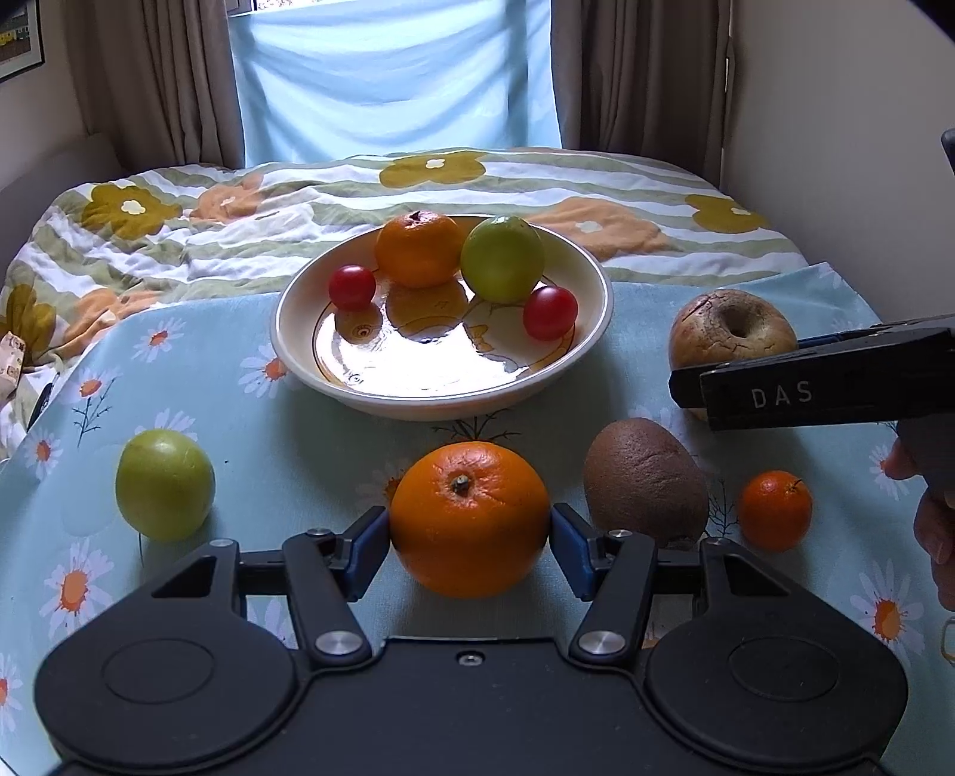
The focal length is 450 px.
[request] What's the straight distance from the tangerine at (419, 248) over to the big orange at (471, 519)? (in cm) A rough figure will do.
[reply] 20 centimeters
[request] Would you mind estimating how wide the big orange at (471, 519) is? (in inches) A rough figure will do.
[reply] 2 inches
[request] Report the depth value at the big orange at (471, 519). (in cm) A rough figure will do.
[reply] 13 centimeters
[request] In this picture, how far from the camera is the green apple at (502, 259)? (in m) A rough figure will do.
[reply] 0.25 meters
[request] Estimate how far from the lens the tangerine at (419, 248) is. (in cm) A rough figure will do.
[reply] 27 centimeters
